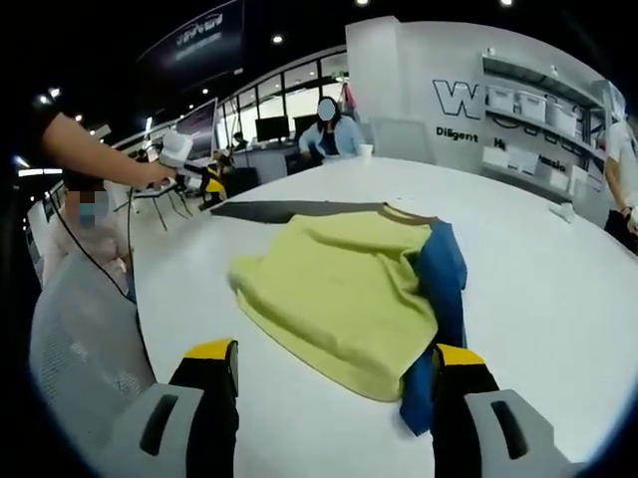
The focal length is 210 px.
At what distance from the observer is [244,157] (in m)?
2.409

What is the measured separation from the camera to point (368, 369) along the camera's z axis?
156 mm

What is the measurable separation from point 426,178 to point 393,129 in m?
0.680

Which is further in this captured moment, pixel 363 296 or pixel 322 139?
pixel 322 139

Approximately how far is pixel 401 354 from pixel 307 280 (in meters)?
0.155

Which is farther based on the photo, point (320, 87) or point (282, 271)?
point (320, 87)

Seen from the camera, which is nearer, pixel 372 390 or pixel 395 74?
pixel 372 390

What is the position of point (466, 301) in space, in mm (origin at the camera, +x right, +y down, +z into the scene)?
(170, 66, 221)

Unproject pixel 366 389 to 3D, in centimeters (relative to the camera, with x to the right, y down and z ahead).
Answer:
(3.0, 11.9, 14.8)

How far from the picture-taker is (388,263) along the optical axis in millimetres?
285

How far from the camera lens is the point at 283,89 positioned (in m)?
3.467

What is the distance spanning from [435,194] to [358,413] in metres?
0.569

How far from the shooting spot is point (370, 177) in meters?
0.688

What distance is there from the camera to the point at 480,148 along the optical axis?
1.776 metres

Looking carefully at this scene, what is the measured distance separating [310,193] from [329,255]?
31.4 cm

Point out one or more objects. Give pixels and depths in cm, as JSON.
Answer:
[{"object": "shirt", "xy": [289, 209], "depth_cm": 48.6}, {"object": "garment", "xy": [338, 284], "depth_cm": 26.6}, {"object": "blue sleeve", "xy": [444, 269], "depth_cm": 19.2}]

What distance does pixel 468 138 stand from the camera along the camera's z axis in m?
1.825

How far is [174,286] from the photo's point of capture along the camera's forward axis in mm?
279
